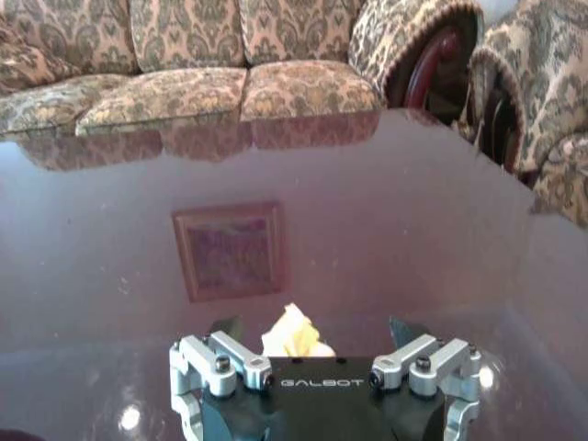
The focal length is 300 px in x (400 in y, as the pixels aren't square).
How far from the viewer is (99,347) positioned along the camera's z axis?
0.281 m

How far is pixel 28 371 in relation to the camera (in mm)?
263

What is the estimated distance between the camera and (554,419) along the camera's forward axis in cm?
21.9

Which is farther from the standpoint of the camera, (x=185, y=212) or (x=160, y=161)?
(x=160, y=161)

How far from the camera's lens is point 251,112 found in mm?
1021

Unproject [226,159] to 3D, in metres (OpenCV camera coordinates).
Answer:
(-0.134, -0.096, 0.567)

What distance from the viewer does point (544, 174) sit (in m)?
0.793

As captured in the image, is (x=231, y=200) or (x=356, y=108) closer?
(x=231, y=200)

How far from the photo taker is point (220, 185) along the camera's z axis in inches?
19.53

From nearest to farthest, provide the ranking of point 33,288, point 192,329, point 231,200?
point 192,329
point 33,288
point 231,200

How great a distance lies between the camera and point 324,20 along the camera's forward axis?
1.465 metres

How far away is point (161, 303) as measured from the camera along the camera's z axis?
1.038ft

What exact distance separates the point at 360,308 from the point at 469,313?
4.12 inches

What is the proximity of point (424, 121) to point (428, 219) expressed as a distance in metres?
0.342

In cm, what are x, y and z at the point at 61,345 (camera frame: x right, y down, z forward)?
(-22.5, 8.5, 28.2)

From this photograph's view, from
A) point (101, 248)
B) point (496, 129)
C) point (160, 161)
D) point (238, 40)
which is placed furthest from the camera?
point (238, 40)

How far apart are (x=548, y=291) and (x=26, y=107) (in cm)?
144.8

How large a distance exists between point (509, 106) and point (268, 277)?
3.187 feet

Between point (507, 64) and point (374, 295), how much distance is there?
0.841 meters

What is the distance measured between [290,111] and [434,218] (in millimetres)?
713

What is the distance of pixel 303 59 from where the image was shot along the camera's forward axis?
150.7 cm

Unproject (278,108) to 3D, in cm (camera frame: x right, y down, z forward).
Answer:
(-6.3, -30.7, 103.6)

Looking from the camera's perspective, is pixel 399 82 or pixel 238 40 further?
pixel 238 40
